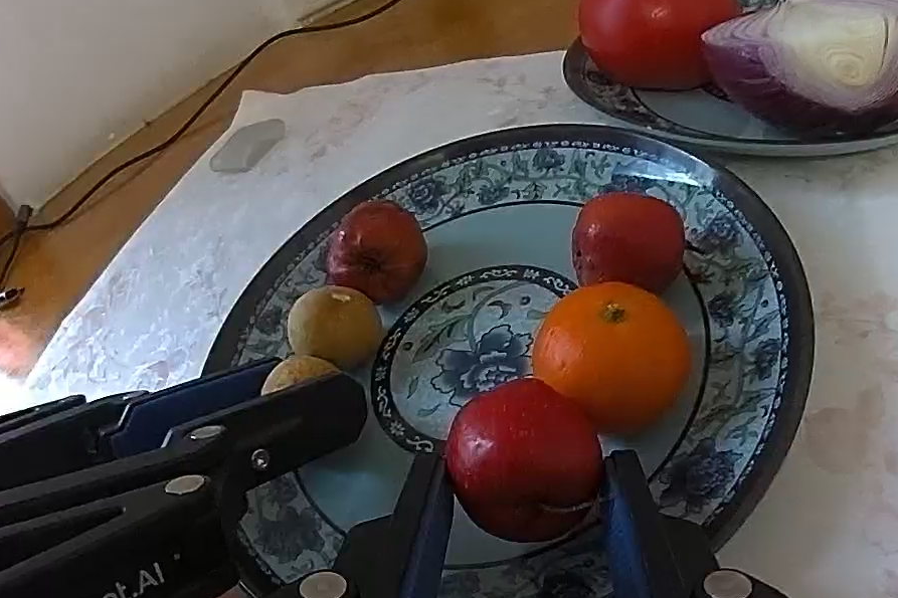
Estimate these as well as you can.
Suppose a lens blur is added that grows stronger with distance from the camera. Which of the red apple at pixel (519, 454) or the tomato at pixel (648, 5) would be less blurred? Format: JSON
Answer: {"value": "the red apple"}
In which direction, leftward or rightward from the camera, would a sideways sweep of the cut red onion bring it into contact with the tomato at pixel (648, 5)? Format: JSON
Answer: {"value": "leftward"}
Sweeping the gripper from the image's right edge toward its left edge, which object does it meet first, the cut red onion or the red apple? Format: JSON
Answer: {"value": "the cut red onion"}
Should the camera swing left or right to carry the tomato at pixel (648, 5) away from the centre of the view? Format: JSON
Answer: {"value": "left"}
